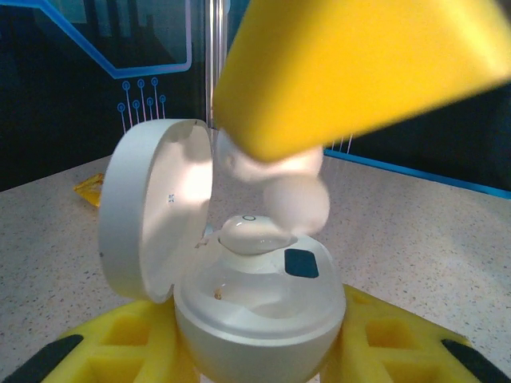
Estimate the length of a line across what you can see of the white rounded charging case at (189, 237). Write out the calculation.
Physical size ~ 5.8 cm
Opposite edges: (111, 157), (317, 369)
Apparent size = sqrt((317 - 111)**2 + (369 - 157)**2) = 296 px
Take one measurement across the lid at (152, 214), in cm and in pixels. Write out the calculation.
Physical size ~ 3.6 cm
Opposite edges: (139, 298), (168, 120)
Apparent size = sqrt((168 - 139)**2 + (298 - 120)**2) = 180 px
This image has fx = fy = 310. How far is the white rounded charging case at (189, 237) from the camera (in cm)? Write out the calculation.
Depth = focal length * physical size / apparent size = 310 * 5.8 / 296 = 6.1 cm
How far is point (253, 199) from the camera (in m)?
0.480
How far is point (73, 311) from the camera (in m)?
0.277
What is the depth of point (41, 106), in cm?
47.9
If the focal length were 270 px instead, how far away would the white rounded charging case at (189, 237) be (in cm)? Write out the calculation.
Depth = focal length * physical size / apparent size = 270 * 5.8 / 296 = 5.3 cm
